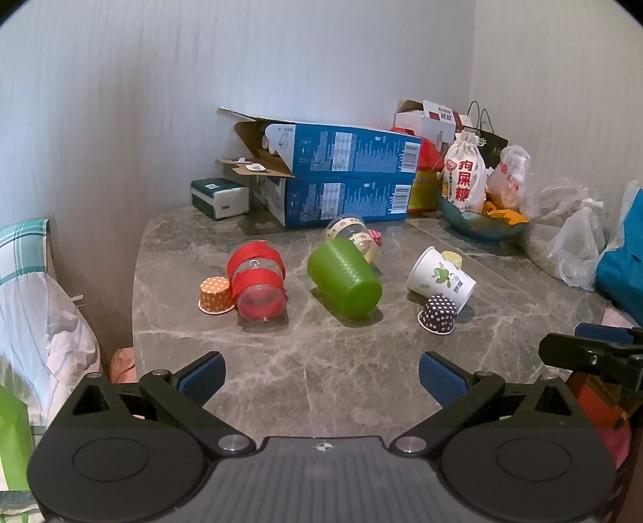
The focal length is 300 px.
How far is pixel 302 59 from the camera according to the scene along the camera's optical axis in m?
0.594

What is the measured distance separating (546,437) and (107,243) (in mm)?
795

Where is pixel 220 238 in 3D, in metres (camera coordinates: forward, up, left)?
(0.504, 0.081, 0.176)

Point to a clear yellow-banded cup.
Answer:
(356,237)

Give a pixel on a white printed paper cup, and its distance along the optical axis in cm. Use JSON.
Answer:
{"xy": [440, 279], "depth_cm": 34.8}

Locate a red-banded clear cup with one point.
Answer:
(257, 280)

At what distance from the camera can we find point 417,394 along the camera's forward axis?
0.255m

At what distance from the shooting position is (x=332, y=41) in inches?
23.41

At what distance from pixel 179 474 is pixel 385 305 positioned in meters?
0.345

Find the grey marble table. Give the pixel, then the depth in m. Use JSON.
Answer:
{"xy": [322, 362], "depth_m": 0.283}

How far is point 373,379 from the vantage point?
269 mm

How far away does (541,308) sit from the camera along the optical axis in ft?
1.284

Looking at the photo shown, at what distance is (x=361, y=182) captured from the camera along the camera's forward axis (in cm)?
56.5

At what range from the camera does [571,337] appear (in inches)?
4.48

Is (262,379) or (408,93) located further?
(408,93)

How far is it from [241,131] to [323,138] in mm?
256

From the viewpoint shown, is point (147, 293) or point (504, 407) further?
point (147, 293)

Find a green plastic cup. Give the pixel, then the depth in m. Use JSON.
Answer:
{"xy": [344, 278], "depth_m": 0.325}

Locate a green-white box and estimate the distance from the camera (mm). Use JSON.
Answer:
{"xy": [220, 199], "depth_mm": 557}

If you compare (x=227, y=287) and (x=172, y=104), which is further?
(x=172, y=104)

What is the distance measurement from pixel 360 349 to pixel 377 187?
40.1 cm

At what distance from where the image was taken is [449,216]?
1.971 ft

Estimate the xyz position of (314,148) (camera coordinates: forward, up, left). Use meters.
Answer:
(0.481, 0.234, 0.011)
